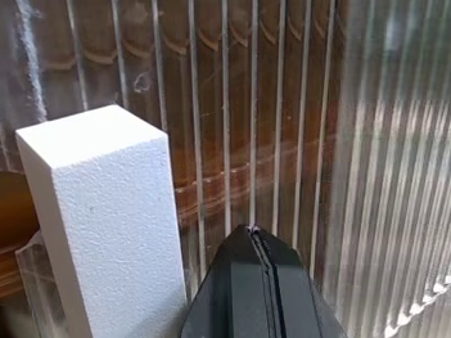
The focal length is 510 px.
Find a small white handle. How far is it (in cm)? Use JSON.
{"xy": [109, 242], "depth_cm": 8.1}
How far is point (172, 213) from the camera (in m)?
0.084
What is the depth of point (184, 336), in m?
0.077
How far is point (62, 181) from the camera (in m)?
0.076
